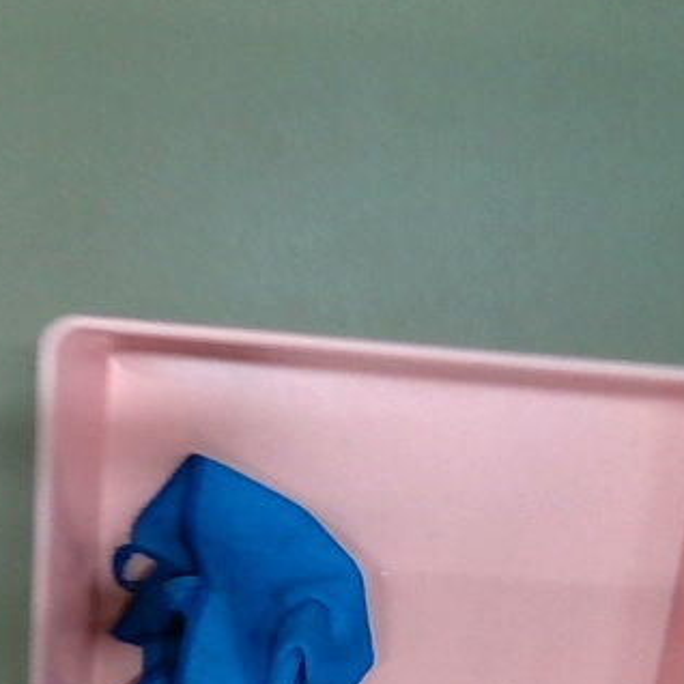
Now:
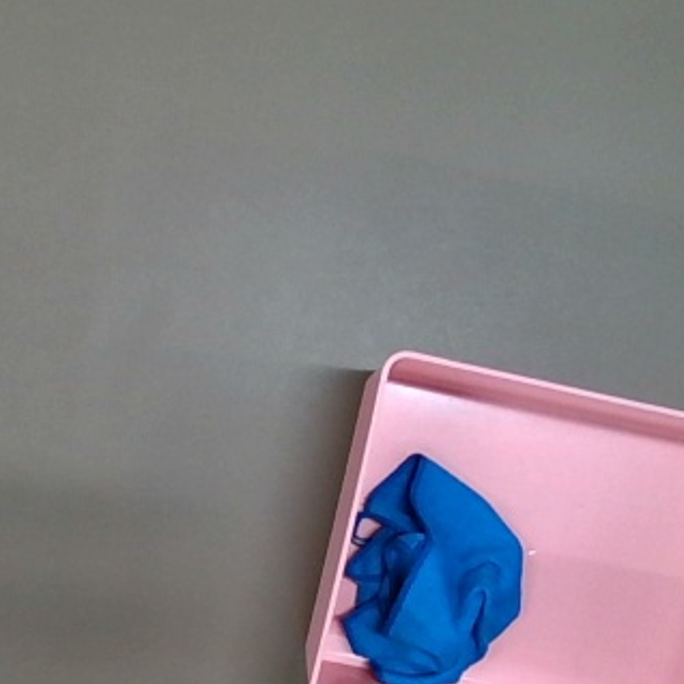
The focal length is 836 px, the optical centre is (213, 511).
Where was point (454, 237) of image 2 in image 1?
[202, 126]
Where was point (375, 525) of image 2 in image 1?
[148, 563]
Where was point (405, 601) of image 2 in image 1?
[187, 673]
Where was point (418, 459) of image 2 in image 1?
[194, 461]
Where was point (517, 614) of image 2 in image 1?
[371, 662]
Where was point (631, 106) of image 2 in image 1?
out of view
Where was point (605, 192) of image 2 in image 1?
[421, 24]
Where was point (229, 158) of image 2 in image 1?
out of view
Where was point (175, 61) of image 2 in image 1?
out of view
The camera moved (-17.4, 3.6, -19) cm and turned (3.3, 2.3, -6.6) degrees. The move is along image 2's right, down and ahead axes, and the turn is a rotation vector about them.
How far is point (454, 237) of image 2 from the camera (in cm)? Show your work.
Match in image 1: (202, 126)
Lens distortion: small
Corrected for the turn = (202, 126) rotated by (-3.3, -2.3, 6.6) degrees = (210, 182)
Parallax in x = 210 - 454 = -244 px
Pixels from centre = 210 - 213 = -3 px
Depth = (focal length · move right - pixels from centre · move ahead) / parallax = (836 · (-17.4) - (-3) · (-19)) / (-244) = (-14546.4 - 57) / (-244) = -14603.4 / (-244) = 59.9 cm
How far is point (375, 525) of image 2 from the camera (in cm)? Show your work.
Match in image 1: (148, 563)
Lens distortion: small
Corrected for the turn = (148, 563) rotated by (-3.3, -2.3, 6.6) degrees = (105, 602)
Parallax in x = 105 - 375 = -270 px
Pixels from centre = 105 - 213 = -108 px
Depth = (focal length · move right - pixels from centre · move ahead) / parallax = (836 · (-17.4) - (-108) · (-19)) / (-270) = (-14546.4 - 2052) / (-270) = -16598.4 / (-270) = 61.5 cm
